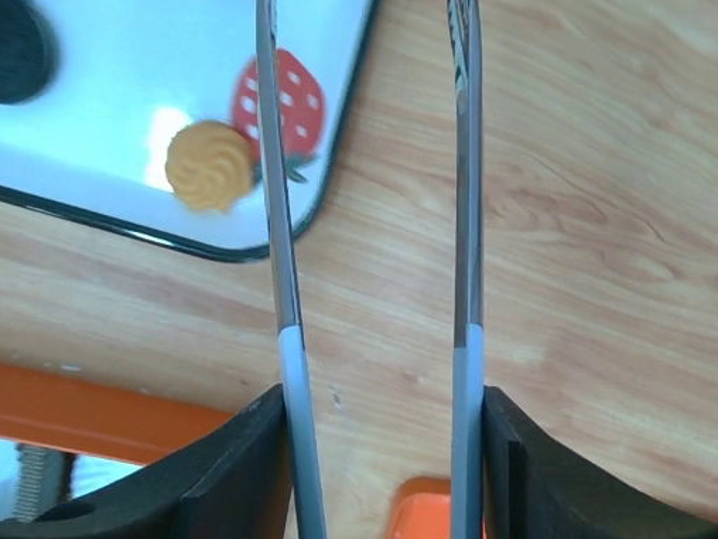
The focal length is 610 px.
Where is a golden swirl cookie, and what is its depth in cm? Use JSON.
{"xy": [211, 160], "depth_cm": 27.5}
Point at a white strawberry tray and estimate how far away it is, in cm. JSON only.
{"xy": [61, 153], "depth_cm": 27.5}
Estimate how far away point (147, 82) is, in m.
0.271
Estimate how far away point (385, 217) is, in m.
0.306
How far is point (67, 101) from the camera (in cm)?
26.9
